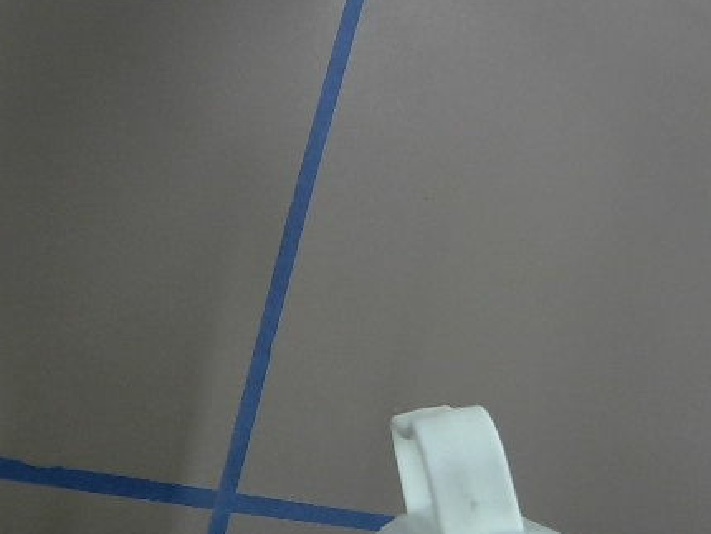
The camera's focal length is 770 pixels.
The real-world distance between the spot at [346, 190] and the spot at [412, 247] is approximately 5.2cm.
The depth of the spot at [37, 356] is 37.0cm.
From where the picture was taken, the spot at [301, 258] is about 41.9cm away.
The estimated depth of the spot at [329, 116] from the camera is 42.1cm.
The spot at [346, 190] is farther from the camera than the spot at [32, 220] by 6.1cm.
